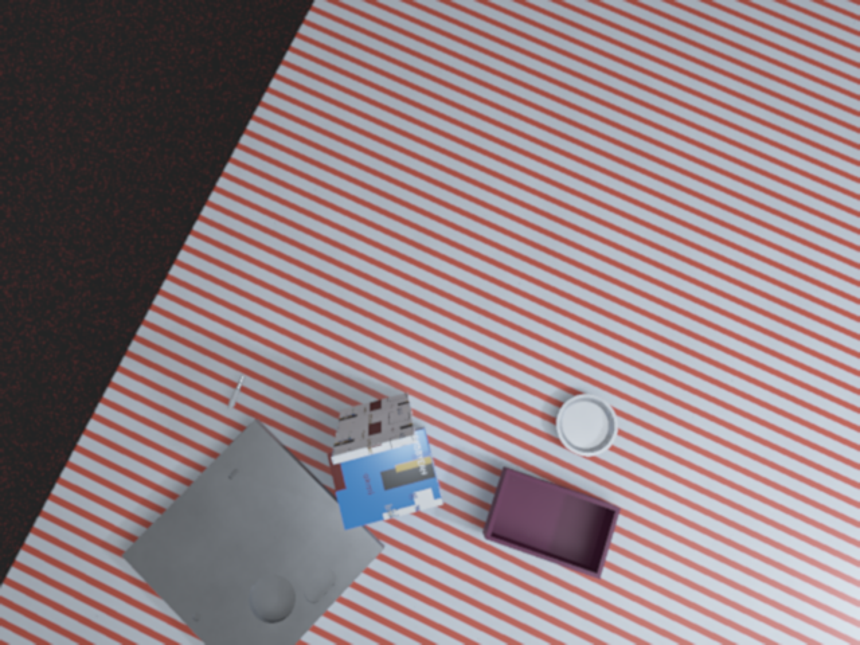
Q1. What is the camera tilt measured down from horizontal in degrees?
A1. 82°

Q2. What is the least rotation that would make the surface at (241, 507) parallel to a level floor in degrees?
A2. 0°

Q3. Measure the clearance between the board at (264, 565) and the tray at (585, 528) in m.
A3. 0.113 m

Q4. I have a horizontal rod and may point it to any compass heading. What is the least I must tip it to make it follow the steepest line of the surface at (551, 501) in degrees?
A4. 0°

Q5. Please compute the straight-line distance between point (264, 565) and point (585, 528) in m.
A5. 0.369 m

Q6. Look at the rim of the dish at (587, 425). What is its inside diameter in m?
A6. 0.065 m

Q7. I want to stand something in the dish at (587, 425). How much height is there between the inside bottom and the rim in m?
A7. 0.009 m

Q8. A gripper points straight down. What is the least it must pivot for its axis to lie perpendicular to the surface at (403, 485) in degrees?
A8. 0°

